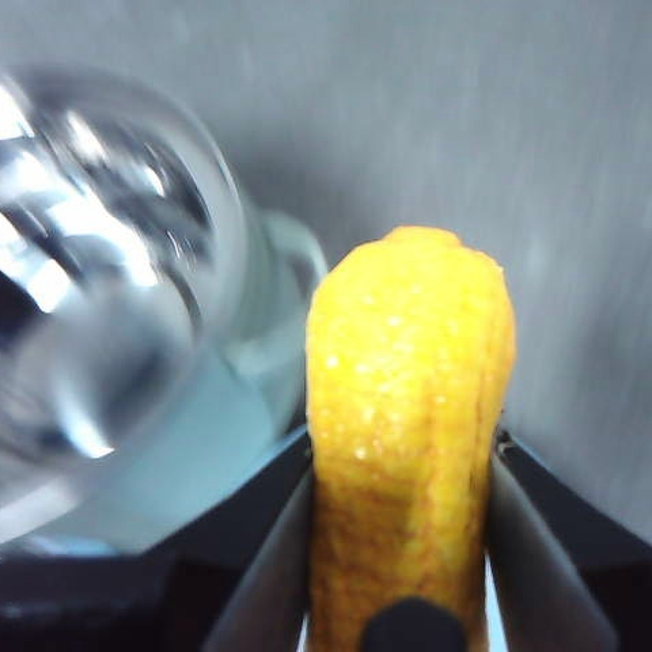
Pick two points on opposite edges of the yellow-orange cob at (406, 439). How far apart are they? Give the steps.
True size ~ 3.3 cm
Endpoints: (310, 439), (493, 439)
Size in pixels = 493 - 310 = 183 px
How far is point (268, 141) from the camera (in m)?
0.453
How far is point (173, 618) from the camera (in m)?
0.060
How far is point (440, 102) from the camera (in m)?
0.456
